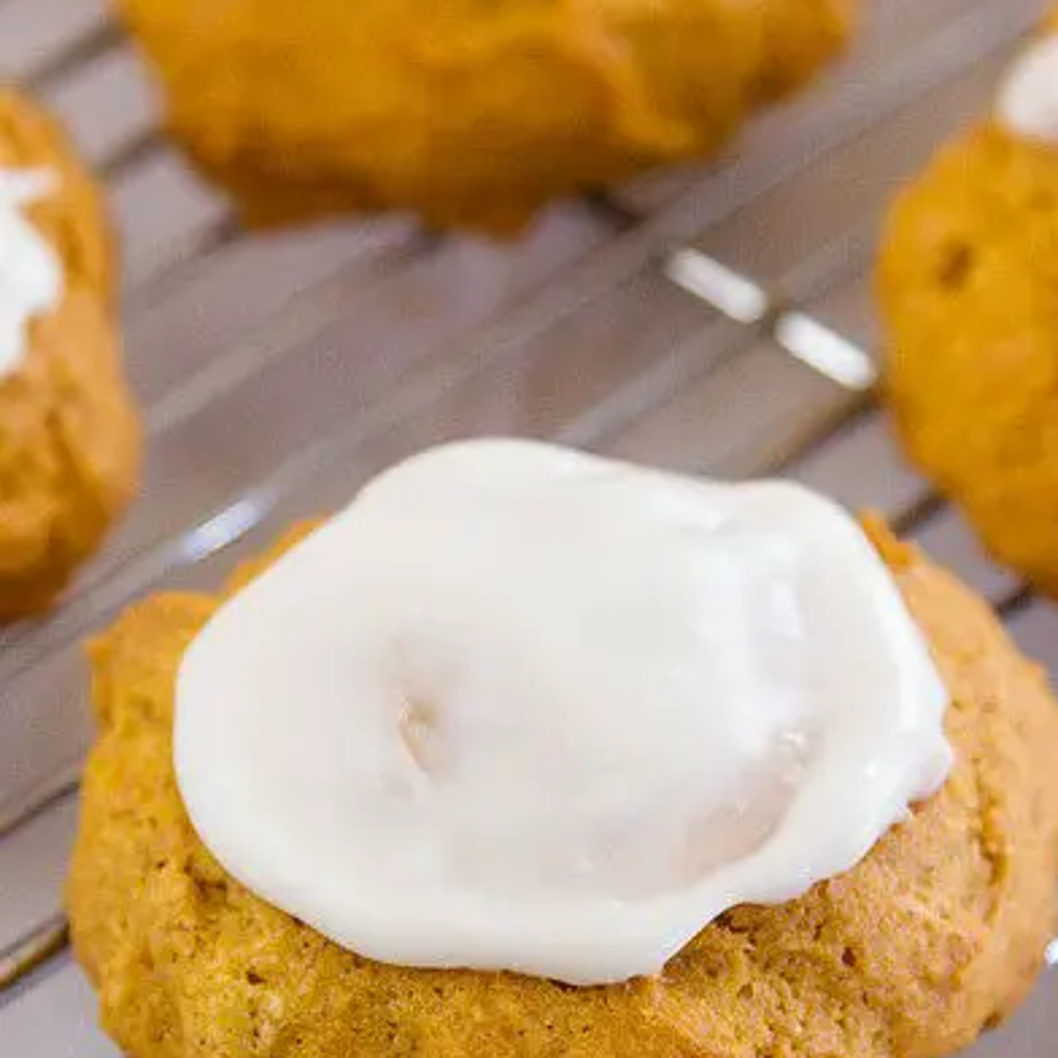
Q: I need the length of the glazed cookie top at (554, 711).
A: 5.2 cm
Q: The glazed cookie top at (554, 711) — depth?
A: 27.3 cm
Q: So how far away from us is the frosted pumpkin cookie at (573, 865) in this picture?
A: 27.0 cm
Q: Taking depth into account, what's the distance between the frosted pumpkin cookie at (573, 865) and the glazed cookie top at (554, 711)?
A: 1.1 cm
